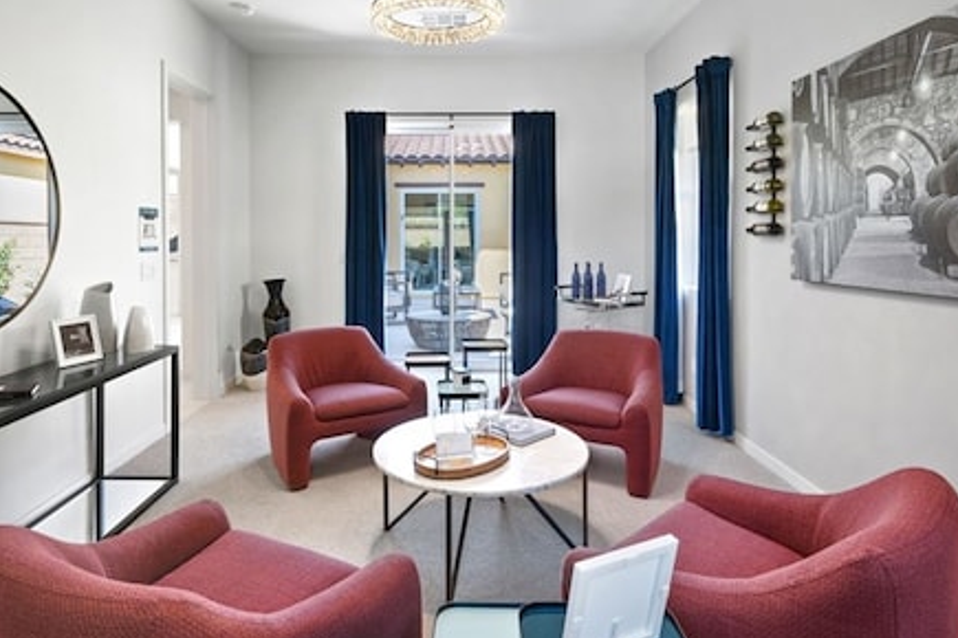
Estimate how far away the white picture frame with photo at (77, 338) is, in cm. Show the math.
Edge pixels: (72, 317), (82, 364)
Actual span ≈ 23.4 cm
Span in pixels = √((82 − 72)² + (364 − 317)²) = 48 px
Focal length ≈ 620 px
Depth = focal length × actual span / span in pixels = 620 × 23.4 / 48 = 302.2 cm
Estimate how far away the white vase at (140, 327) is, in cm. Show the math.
Edge pixels: (139, 304), (139, 353)
Actual span ≈ 26.4 cm
Span in pixels = 353 − 304 = 49 px
Depth = focal length × actual span / span in pixels = 620 × 26.4 / 49 = 334.0 cm
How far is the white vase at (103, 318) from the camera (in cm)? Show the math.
Edge pixels: (102, 282), (109, 356)
Actual span ≈ 39.5 cm
Span in pixels = √((109 − 102)² + (356 − 282)²) = 74 px
Depth = focal length × actual span / span in pixels = 620 × 39.5 / 74 = 330.9 cm
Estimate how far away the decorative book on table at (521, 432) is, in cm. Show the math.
Edge pixels: (487, 427), (554, 434)
Actual span ≈ 30.3 cm
Span in pixels = √((554 − 487)² + (434 − 427)²) = 67 px
Depth = focal length × actual span / span in pixels = 620 × 30.3 / 67 = 280.4 cm
